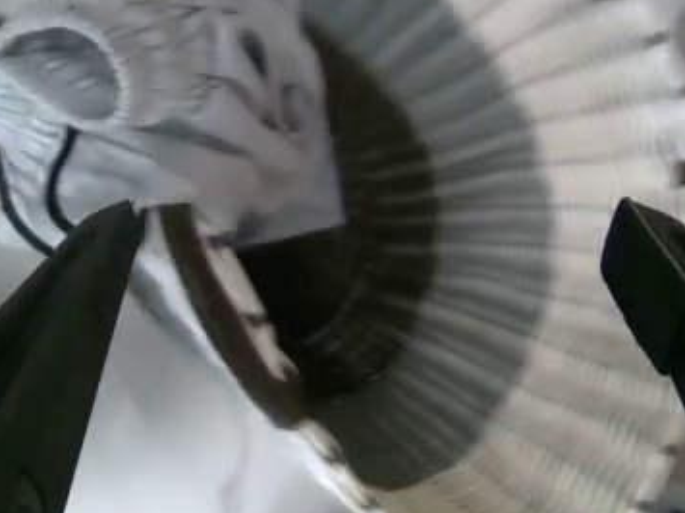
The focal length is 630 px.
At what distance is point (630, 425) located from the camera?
0.433m

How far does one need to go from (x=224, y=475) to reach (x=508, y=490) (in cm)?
39.1

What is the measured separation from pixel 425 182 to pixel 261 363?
1.460ft

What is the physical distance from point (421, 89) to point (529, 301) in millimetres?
217

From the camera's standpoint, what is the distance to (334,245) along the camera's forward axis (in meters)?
0.713

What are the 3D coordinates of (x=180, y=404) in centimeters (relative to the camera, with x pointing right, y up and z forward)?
(-18.8, -17.0, 72.3)

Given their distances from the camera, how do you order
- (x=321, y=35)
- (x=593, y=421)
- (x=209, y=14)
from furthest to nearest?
(x=321, y=35), (x=593, y=421), (x=209, y=14)

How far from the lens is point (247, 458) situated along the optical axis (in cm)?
76.3

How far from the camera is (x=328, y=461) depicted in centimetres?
30.5

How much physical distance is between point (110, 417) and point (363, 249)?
0.337m

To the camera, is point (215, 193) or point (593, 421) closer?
point (215, 193)

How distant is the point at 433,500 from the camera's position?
1.588 feet

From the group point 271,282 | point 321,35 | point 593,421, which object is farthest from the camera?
point 271,282

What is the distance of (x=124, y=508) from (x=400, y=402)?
0.343 metres

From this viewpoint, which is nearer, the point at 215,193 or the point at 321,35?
the point at 215,193

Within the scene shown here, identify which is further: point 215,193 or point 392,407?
point 392,407

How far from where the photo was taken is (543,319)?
52.6 cm

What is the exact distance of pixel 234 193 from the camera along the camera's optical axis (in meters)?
0.253

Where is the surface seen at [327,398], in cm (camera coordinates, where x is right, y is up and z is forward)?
(-1.7, -15.1, 67.4)

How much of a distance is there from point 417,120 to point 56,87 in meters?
0.458

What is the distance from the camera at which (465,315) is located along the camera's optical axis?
0.603 metres

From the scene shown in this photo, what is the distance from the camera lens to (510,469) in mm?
488

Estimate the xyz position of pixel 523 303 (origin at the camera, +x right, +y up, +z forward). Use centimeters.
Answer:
(15.6, -4.1, 54.7)
